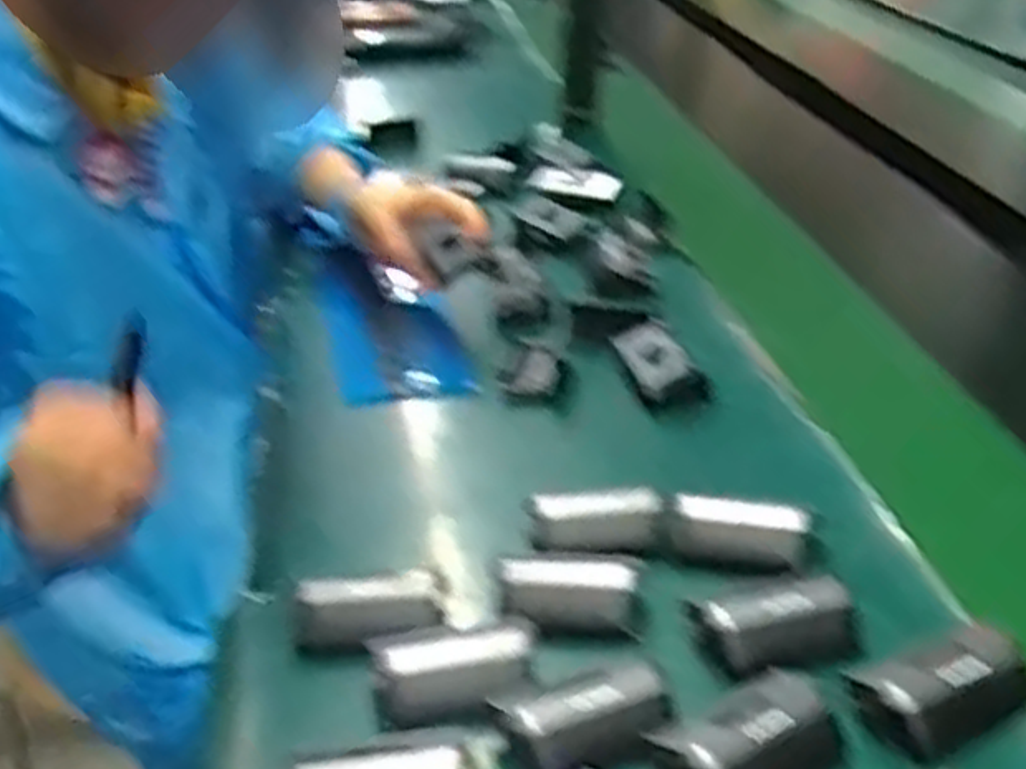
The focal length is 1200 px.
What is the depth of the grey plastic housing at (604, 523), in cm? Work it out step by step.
Opposite edges: (531, 526), (663, 517)
Real size ~ 7.0 cm
Size in the image = sqrt((663 - 531)**2 + (526 - 517)**2) = 132 px
Depth = focal length * real size / size in the image = 1200 * 7.0 / 132 = 63.6 cm
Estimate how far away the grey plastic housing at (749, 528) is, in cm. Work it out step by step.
Opposite edges: (668, 526), (810, 540)
Real size ~ 7.3 cm
Size in the image = sqrt((810 - 668)**2 + (540 - 526)**2) = 143 px
Depth = focal length * real size / size in the image = 1200 * 7.3 / 143 = 61.3 cm
